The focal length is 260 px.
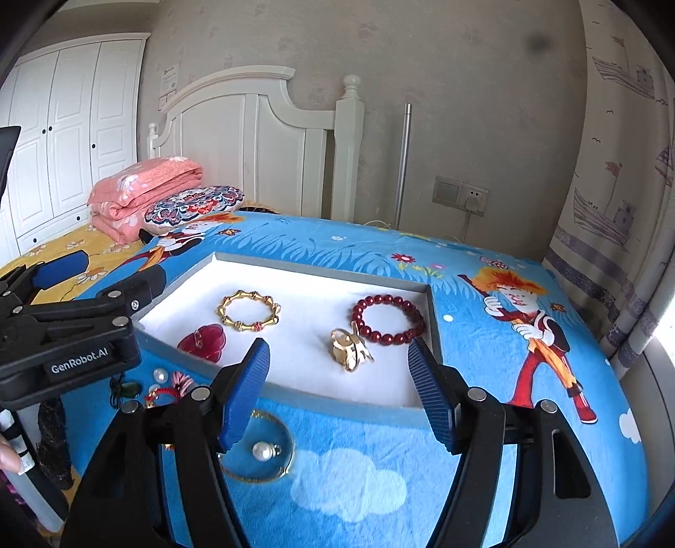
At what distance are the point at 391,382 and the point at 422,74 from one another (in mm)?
852

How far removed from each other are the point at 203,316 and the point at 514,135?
874 mm

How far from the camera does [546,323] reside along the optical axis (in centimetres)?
28.5

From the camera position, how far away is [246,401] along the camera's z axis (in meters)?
0.08

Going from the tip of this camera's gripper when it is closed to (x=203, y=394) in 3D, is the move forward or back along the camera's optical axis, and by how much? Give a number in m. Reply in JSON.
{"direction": "back", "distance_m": 0.060}

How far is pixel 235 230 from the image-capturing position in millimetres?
475

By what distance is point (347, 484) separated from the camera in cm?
13.2

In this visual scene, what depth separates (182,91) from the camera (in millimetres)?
931

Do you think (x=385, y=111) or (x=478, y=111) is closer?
(x=478, y=111)

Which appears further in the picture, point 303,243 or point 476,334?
point 303,243

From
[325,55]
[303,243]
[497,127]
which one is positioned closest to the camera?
[303,243]

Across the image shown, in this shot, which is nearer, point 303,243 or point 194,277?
point 194,277

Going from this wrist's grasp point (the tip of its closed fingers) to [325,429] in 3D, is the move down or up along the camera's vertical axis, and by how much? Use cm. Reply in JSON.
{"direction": "down", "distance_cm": 7.5}

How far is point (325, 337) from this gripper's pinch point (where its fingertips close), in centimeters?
12.5

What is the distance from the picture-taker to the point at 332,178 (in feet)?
2.88

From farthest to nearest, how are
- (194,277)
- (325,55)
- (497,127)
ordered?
(325,55) > (497,127) > (194,277)

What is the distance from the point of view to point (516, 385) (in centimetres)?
19.9

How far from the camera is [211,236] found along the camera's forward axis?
0.45 m

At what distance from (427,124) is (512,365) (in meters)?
0.73

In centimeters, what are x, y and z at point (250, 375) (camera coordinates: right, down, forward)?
(-3.3, 3.6, 8.8)

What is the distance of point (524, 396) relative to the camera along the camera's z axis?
0.614 feet

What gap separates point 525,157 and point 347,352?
0.78 meters

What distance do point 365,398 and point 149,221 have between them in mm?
831

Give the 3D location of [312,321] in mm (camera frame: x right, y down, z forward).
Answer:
(-28, 44, 270)

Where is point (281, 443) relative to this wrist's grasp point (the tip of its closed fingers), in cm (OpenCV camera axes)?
(-4.2, 8.0, 2.6)

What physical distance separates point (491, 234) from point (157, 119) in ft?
6.85

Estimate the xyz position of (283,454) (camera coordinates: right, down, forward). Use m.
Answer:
(-0.038, 0.121, 0.147)
